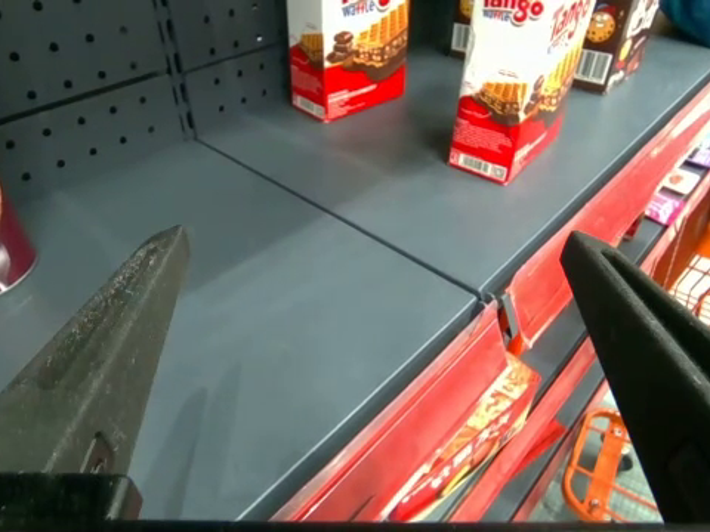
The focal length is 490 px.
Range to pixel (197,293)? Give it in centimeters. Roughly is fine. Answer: 26 centimeters.
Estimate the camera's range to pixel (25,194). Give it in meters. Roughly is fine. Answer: 0.32 meters.
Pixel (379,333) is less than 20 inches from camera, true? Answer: Yes.
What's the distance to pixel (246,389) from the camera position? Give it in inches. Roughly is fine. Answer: 9 inches.
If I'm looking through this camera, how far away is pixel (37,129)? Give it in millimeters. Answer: 306 millimeters.
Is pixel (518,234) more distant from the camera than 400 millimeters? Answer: No.
